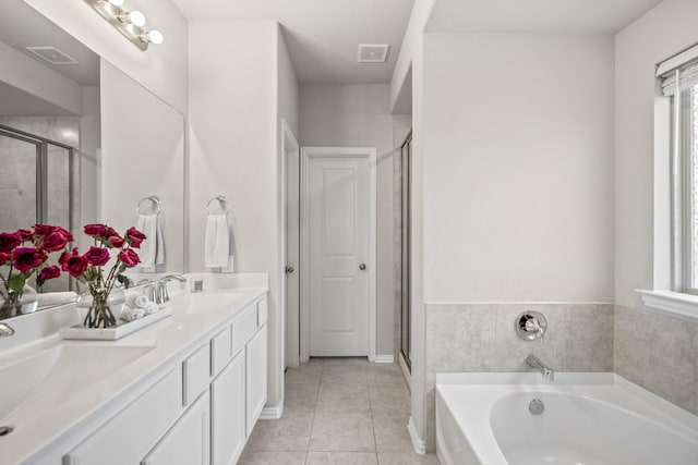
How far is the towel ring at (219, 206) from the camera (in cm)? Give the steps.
Endpoints: (205, 207), (230, 207)
Physical size: about 15.9 cm
Size in pixels = 230 - 205 = 25 px
Focal length: about 370 px
Depth = focal length * physical size / size in pixels = 370 * 15.9 / 25 = 235.3 cm
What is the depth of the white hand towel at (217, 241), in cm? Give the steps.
Endpoints: (218, 214), (216, 268)
Physical size: about 33.8 cm
Size in pixels = sqrt((218 - 216)^2 + (268 - 214)^2) = 54 px
Depth = focal length * physical size / size in pixels = 370 * 33.8 / 54 = 231.6 cm
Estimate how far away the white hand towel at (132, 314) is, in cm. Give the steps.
Endpoints: (121, 311), (145, 315)
Physical size: about 9.6 cm
Size in pixels = sqrt((145 - 121)^2 + (315 - 311)^2) = 24 px
Depth = focal length * physical size / size in pixels = 370 * 9.6 / 24 = 148.0 cm
